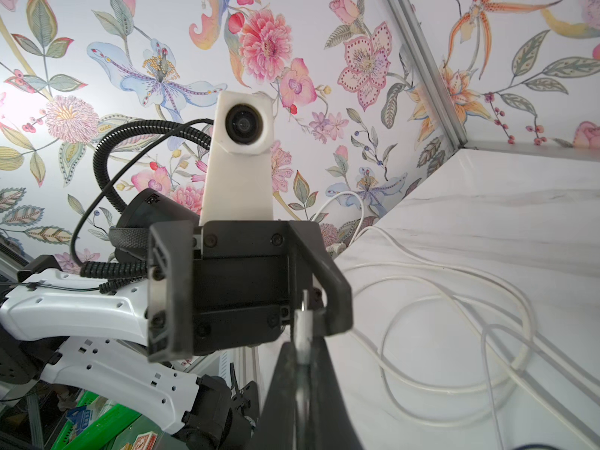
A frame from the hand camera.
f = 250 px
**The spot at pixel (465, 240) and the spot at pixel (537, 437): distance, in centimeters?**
27.2

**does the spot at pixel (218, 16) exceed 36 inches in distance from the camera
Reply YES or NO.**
NO

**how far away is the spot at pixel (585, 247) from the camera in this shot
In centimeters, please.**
34.4

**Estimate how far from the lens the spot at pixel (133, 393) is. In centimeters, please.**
33.3

